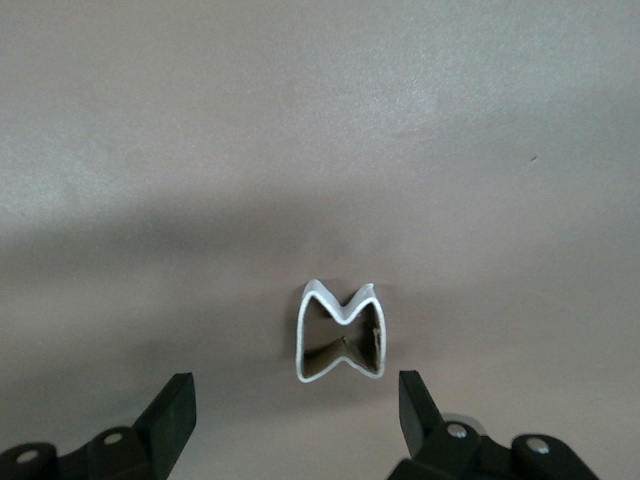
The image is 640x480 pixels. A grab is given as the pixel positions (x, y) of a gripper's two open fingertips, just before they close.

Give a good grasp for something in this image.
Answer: [[274, 329], [405, 328]]

